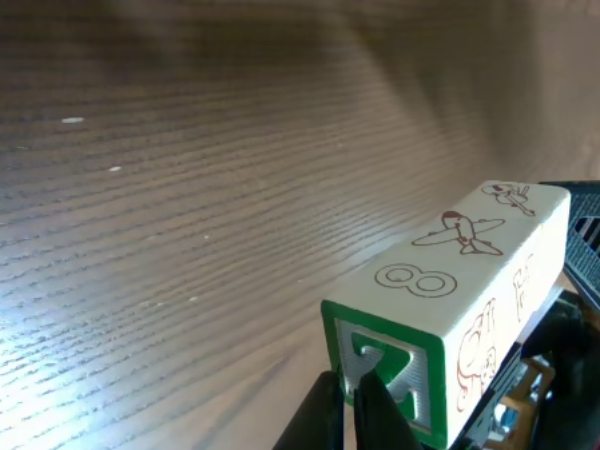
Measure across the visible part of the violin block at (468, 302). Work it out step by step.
True size ≈ 4.0 cm
Edge pixels: (387, 251), (517, 334)
Apparent size = √((517 - 387)² + (334 - 251)²) = 154 px
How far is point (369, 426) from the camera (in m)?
0.068
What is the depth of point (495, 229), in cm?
12.1
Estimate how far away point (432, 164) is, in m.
0.290
